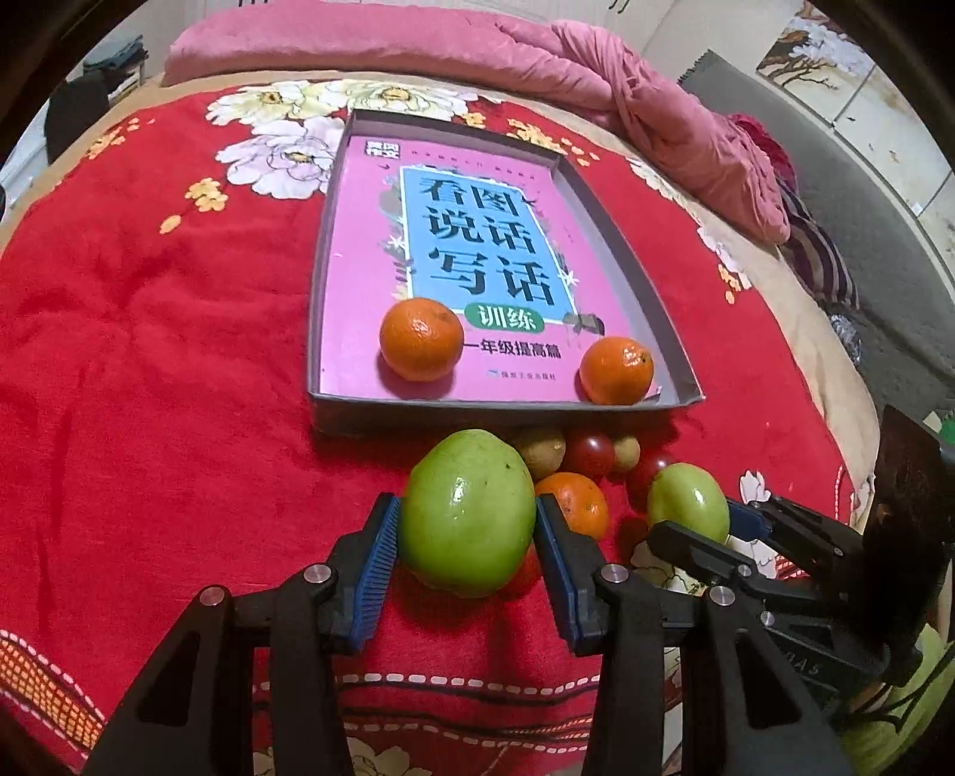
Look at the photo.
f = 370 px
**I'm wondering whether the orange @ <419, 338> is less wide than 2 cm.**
no

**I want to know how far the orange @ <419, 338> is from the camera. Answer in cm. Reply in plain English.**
The orange @ <419, 338> has a depth from the camera of 15.4 cm.

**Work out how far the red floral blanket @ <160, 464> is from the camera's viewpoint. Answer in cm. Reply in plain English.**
The camera sees the red floral blanket at a depth of 11.7 cm.

